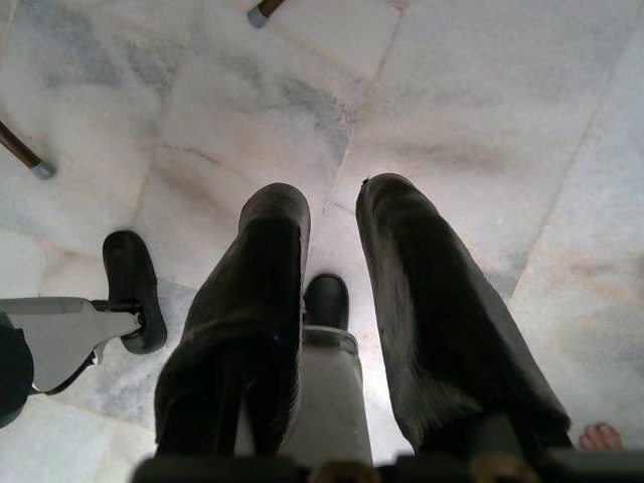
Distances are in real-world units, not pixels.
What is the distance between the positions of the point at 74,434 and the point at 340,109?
688 millimetres

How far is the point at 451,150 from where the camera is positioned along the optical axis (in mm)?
620

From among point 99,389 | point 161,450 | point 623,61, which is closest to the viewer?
point 161,450

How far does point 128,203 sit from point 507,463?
673 mm

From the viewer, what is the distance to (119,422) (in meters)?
0.674

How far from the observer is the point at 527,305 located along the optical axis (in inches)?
25.07

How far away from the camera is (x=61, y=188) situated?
643 millimetres

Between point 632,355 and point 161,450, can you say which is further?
point 632,355

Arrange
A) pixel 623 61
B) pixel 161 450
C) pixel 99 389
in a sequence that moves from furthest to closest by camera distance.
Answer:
1. pixel 99 389
2. pixel 623 61
3. pixel 161 450

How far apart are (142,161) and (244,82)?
7.94 inches

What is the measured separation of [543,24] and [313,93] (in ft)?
1.186

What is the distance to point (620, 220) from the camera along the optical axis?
62.3 cm

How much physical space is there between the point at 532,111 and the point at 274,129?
0.396 metres

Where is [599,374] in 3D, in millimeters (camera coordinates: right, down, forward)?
(442, 218, 639)

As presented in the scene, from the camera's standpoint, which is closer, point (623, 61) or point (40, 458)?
point (623, 61)

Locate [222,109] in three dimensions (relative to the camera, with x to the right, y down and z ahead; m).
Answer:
(-0.151, -0.198, 0.627)

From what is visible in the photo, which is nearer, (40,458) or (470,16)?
(470,16)

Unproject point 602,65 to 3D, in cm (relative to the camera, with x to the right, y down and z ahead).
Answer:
(42.5, -25.8, 60.8)

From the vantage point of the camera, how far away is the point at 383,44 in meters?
0.613

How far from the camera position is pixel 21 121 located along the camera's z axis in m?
0.637

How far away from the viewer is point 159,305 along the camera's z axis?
0.652 meters

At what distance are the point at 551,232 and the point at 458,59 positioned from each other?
302mm

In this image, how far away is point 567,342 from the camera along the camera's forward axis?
0.638 m
